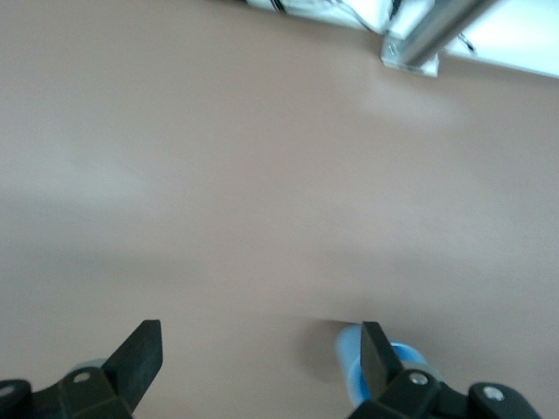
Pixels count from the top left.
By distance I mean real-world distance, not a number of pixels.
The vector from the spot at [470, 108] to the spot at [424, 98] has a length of 6.7 cm.
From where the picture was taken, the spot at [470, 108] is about 45.7 cm away.
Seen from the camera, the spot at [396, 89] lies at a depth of 44.9 cm.
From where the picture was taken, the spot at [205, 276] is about 42.7 cm away.
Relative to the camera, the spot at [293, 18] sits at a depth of 43.6 cm.
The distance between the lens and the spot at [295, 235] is 43.6 cm.
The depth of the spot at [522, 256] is 46.3 cm.
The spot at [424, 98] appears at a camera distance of 45.2 cm.
